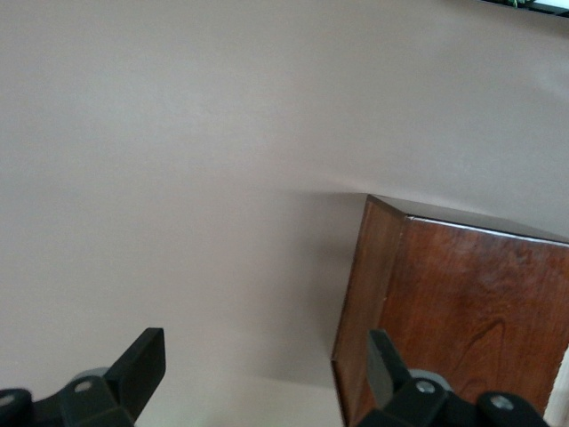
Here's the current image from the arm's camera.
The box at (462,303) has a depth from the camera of 444 mm.
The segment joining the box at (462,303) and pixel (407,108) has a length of 345 mm.
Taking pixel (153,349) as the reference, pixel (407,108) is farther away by 467 mm.
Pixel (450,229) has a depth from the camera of 425 mm.
